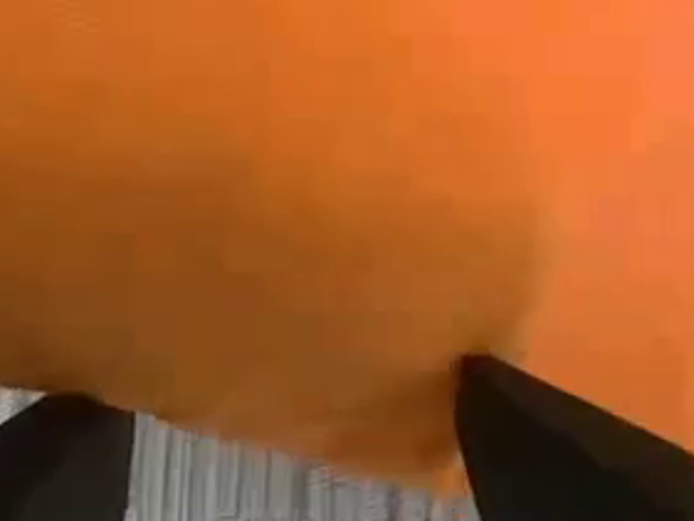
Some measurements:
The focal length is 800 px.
Q: Give me the depth of the point at (655, 124). Use centimeters.
A: around 15.1cm
Q: The point at (635, 97) is less than 20cm from camera, true? (Y/N)
A: Y
Q: I'd like the distance from the camera to the point at (650, 201). Use centimeters.
A: around 14.9cm
Q: How far off is the point at (458, 280) from the point at (635, 97)? Use centimeters.
A: around 5.1cm
Q: Is the point at (591, 3) less than 6cm from the camera? (Y/N)
A: N
Q: If I'm looking through this camera, how far away is the point at (673, 85)? Use centimeters.
A: around 15.4cm
Q: Checking: how far is the point at (643, 201) from the point at (591, 3)? Use centimeters.
A: around 3.7cm
